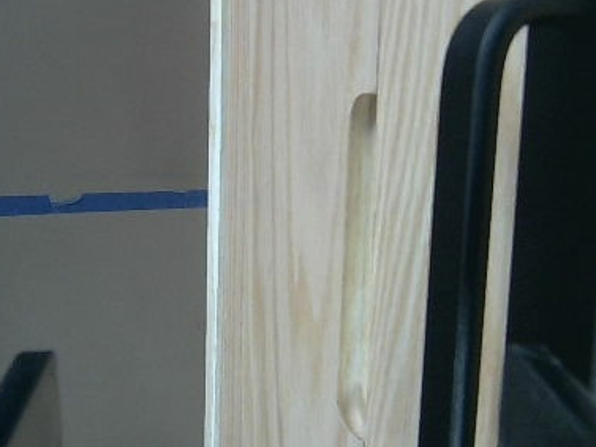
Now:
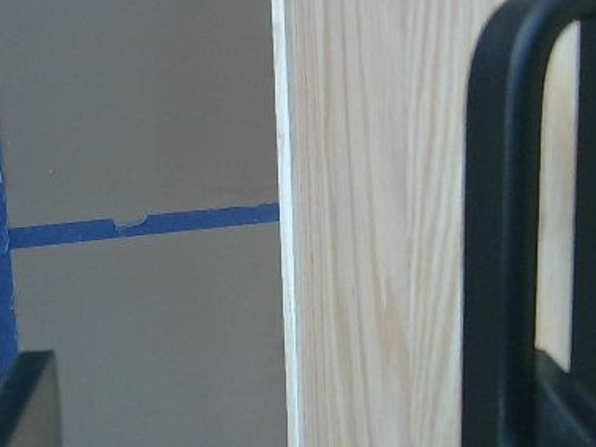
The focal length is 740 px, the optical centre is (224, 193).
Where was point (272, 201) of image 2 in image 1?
[201, 187]
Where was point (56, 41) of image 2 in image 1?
[3, 22]
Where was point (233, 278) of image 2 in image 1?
[160, 259]
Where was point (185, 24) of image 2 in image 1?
[128, 16]
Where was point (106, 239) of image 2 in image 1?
[41, 214]
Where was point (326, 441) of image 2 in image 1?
[239, 412]
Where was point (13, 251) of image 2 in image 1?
out of view
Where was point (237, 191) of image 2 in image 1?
[169, 177]
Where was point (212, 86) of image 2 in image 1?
[150, 75]
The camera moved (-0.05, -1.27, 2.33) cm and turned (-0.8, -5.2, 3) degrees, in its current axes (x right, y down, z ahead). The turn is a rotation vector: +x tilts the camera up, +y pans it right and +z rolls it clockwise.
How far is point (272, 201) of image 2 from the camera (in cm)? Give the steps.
In image 1: (201, 187)
Lens distortion: small
Corrected for the turn = (201, 187) rotated by (0.8, 5.2, -3) degrees = (268, 176)
Shift in y = 176 - 201 = -25 px
Pixels from centre = 176 - 193 = -17 px
Depth = (focal length × move down - pixels from centre × move ahead) / shift = (740 × (-1.27) - (-17) × 2.33) / (-25) = (-939.8 - (-39.61)) / (-25) = -900.19 / (-25) = 36.0 cm
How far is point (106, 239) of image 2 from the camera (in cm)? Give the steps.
In image 1: (41, 214)
Lens distortion: small
Corrected for the turn = (41, 214) rotated by (0.8, 5.2, -3) degrees = (112, 211)
Shift in y = 211 - 239 = -28 px
Pixels from centre = 211 - 193 = 18 px
Depth = (focal length × move down - pixels from centre × move ahead) / shift = (740 × (-1.27) - 18 × 2.33) / (-28) = (-939.8 - 41.94) / (-28) = -981.74 / (-28) = 35.1 cm
